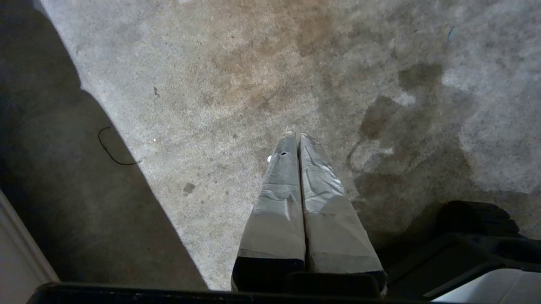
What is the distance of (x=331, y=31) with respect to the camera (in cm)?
47.0

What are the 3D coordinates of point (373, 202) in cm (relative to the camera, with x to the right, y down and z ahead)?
(19.9, 9.0, 52.3)

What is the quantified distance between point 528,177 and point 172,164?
0.666 m

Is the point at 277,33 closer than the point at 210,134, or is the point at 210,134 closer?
the point at 277,33

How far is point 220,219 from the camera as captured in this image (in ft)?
1.767

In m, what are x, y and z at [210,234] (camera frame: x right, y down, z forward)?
(-0.120, 0.158, 0.545)

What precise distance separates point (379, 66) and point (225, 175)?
1.114ft

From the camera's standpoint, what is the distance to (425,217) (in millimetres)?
524

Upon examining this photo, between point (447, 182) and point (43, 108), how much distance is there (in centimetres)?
77.7

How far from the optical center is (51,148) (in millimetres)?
530

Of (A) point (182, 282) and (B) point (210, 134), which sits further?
(A) point (182, 282)

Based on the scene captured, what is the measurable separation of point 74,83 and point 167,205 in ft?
0.938

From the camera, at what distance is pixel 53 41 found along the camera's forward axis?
494 mm

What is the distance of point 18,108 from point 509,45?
0.894 metres

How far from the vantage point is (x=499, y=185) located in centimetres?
50.7

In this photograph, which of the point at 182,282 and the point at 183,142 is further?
the point at 182,282

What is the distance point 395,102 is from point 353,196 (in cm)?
18.8

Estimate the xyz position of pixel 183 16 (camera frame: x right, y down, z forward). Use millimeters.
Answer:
(-151, -244, 475)

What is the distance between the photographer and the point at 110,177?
20.99 inches

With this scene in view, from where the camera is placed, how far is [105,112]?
1.677ft

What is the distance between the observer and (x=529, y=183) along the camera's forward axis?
1.653 ft
